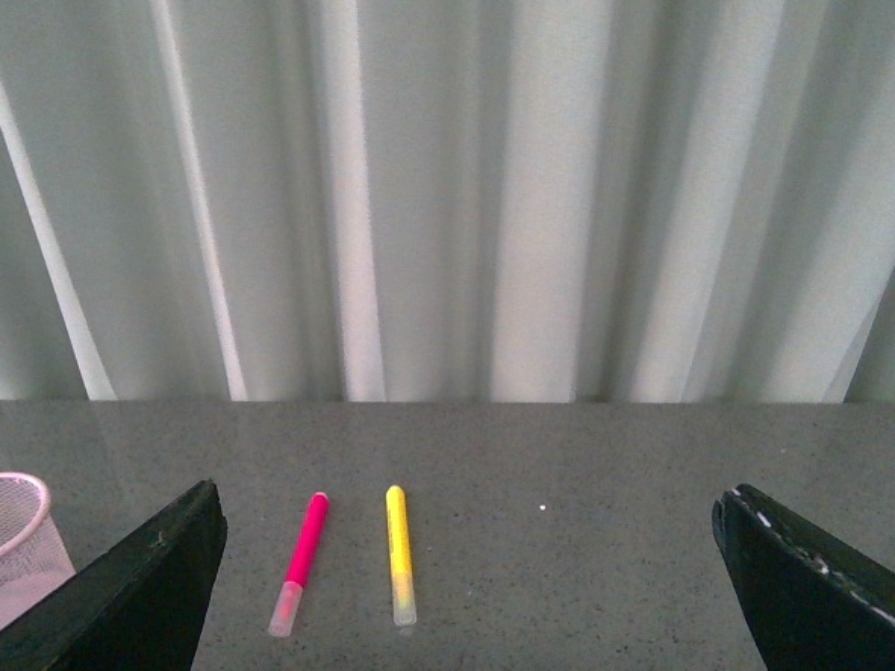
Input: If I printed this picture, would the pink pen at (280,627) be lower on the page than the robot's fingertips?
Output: Yes.
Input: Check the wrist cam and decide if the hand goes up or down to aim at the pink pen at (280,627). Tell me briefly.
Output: Direction: down.
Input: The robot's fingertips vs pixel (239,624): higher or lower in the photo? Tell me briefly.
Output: The robot's fingertips are higher in the photo.
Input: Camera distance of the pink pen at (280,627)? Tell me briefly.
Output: Depth: 41.2cm.
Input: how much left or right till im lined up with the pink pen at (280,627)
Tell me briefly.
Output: I'd say 9.8cm left.
